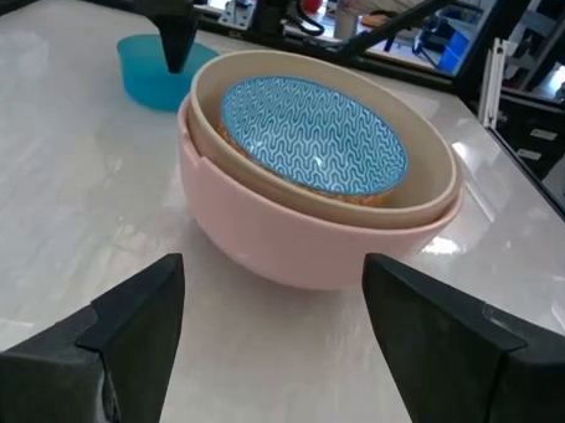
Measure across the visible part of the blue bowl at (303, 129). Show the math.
Physical size ≈ 12.1 cm
Edge pixels: (222, 103), (407, 169)
Size in pixels = √((407 - 222)² + (169 - 103)²) = 196 px
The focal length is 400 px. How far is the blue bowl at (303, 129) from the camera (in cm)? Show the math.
Distance = focal length × physical size / size in pixels = 400 × 12.1 / 196 = 24.7 cm
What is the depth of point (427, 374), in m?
0.076
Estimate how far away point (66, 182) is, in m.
0.312
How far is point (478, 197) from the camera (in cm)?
45.4
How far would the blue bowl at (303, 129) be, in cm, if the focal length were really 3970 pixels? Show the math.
Distance = focal length × physical size / size in pixels = 3970 × 12.1 / 196 = 245.1 cm
